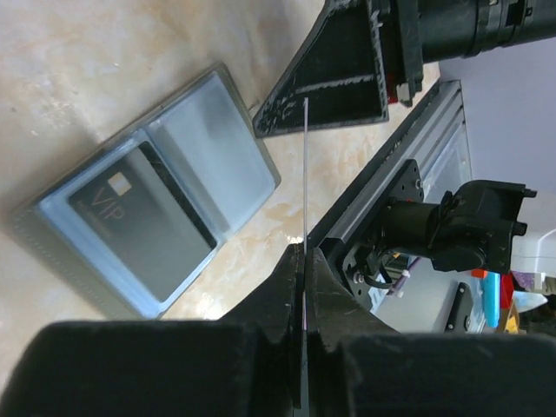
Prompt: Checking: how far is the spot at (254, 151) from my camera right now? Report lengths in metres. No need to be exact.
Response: Roughly 0.29 m.

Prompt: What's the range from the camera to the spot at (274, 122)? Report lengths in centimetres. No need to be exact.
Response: Roughly 23 cm.

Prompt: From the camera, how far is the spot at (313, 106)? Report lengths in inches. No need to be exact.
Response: Roughly 9 in.

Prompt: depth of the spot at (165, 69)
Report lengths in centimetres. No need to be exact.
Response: Roughly 23 cm.

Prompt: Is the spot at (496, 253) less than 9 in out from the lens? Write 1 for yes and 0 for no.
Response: 0

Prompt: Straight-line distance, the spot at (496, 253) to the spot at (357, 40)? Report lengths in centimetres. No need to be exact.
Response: Roughly 25 cm.

